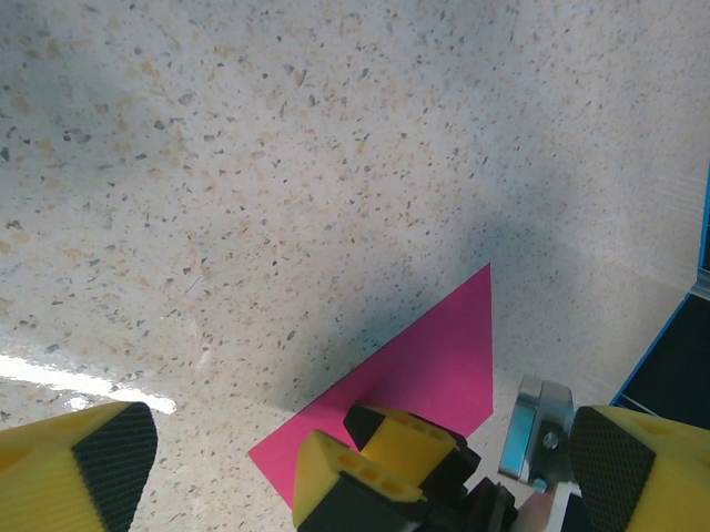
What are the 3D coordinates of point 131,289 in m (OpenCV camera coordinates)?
(-0.078, 0.009, 0.150)

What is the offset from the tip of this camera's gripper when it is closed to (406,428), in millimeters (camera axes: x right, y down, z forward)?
(28, 60, 155)

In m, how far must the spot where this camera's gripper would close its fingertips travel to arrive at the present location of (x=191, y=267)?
0.097

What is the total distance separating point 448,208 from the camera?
239 millimetres

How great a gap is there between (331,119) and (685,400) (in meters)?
0.834

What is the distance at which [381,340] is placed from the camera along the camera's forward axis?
251mm

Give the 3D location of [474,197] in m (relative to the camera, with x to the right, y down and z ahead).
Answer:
(0.069, -0.039, 0.249)

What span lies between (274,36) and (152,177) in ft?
0.204

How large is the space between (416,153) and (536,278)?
0.629ft

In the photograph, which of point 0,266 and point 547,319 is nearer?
point 0,266

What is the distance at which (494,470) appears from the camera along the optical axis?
0.488 metres

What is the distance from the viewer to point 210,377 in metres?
0.186

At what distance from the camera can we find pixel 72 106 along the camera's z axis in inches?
4.66

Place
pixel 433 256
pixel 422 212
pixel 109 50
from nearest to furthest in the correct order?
1. pixel 109 50
2. pixel 422 212
3. pixel 433 256

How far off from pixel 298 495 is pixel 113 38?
0.190 m

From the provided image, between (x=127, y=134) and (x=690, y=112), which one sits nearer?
(x=127, y=134)

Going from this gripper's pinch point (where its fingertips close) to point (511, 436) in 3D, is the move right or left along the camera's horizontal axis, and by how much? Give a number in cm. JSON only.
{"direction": "right", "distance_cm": 6.6}

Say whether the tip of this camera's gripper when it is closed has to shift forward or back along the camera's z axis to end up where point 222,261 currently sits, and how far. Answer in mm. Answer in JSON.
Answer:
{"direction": "forward", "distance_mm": 74}

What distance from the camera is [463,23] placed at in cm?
19.0

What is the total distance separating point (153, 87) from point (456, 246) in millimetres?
183

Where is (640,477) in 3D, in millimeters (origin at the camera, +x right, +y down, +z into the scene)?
(47, 35, 71)

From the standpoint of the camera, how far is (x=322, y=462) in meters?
0.192

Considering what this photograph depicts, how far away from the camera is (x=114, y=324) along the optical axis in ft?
0.496

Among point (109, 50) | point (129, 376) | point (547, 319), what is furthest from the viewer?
point (547, 319)

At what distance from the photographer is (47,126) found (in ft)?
0.383
